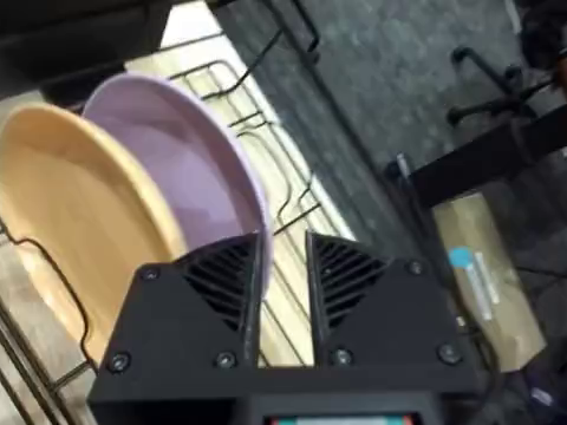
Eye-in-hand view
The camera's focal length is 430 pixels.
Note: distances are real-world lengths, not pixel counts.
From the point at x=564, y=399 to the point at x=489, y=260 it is 2.3 ft.
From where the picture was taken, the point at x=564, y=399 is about 6.1 ft away.
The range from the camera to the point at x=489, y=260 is 5.8 ft.
